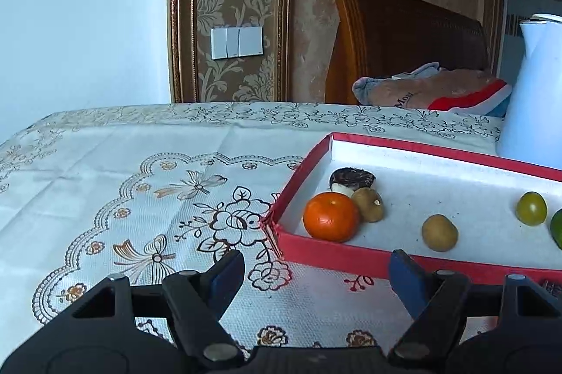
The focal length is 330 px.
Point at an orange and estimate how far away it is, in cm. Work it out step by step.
Position in the image: (331, 217)
Endpoints: (302, 212), (359, 222)
Apparent size = sqrt((359 - 302)^2 + (222 - 212)^2) = 58 px
Real size: about 4.4 cm
Depth = focal length * real size / apparent size = 330 * 4.4 / 58 = 25.0 cm
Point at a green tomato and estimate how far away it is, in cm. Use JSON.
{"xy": [531, 208], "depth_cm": 26.9}
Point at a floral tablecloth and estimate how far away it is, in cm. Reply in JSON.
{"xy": [102, 193], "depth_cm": 29.9}
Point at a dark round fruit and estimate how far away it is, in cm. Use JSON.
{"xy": [352, 178], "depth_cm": 30.5}
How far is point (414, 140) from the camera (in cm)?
47.3
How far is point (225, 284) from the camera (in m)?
0.113
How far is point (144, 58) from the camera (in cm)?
74.4
